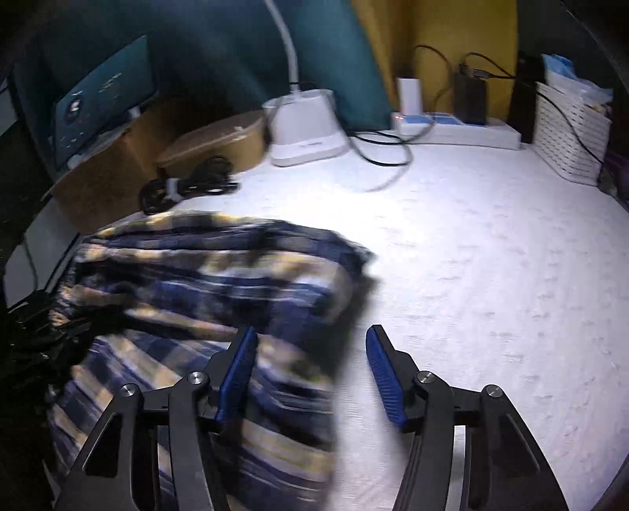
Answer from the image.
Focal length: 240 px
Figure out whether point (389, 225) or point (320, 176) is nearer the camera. point (389, 225)
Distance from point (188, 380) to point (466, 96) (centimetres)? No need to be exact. 38 cm
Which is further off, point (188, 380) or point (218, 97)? point (218, 97)
